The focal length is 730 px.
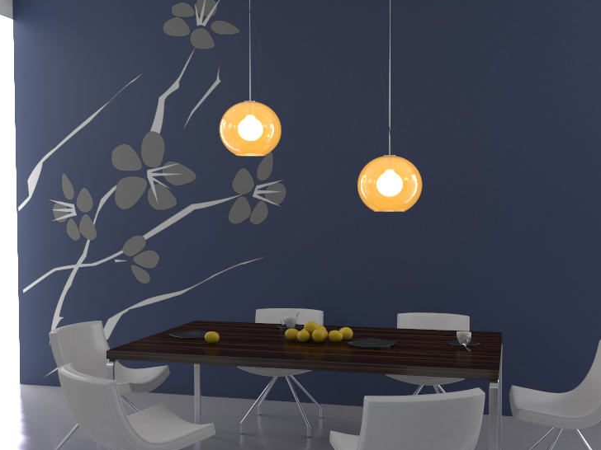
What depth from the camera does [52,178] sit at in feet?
21.1

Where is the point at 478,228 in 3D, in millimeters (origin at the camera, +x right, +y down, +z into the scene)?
(1325, 28, 5410)

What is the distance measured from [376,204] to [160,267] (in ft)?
8.98

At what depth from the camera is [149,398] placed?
19.7ft

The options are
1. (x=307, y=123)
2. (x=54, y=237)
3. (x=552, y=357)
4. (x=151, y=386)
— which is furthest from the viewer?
(x=54, y=237)

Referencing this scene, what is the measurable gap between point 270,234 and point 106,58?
6.77 feet

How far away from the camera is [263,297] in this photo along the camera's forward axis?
5.90 metres

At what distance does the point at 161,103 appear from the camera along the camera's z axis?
6.12 m

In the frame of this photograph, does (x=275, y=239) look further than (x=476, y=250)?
Yes

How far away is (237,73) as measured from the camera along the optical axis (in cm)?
593

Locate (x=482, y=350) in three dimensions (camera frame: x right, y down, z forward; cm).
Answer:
(97, 67, 385)

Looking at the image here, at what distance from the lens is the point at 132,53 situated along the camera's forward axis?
6.19 metres

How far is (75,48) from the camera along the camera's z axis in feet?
20.8

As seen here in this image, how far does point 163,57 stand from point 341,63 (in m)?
1.51

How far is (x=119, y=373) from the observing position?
4786 millimetres

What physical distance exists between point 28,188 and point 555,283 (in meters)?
4.47

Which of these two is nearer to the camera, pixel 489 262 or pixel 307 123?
pixel 489 262

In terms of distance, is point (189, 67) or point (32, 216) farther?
point (32, 216)

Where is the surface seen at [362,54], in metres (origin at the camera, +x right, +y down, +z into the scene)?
(0.48, -1.31, 5.64)

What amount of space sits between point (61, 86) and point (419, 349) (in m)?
4.10

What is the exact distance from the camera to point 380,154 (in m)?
5.61

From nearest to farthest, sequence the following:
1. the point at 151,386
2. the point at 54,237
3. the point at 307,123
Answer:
the point at 151,386 → the point at 307,123 → the point at 54,237

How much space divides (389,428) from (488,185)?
9.82ft
